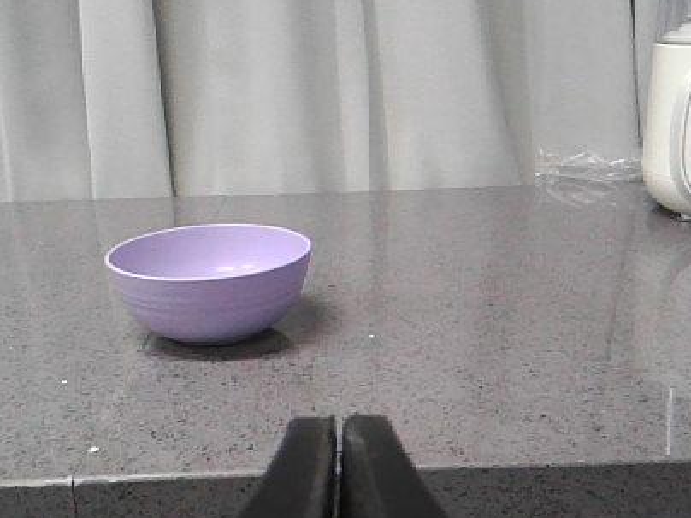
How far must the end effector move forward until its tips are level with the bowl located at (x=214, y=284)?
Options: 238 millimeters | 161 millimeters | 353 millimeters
353 millimeters

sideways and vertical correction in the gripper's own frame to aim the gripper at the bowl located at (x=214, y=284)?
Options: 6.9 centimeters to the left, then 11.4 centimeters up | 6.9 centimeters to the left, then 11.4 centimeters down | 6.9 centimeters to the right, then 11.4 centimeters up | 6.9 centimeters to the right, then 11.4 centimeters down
6.9 centimeters to the left, then 11.4 centimeters down

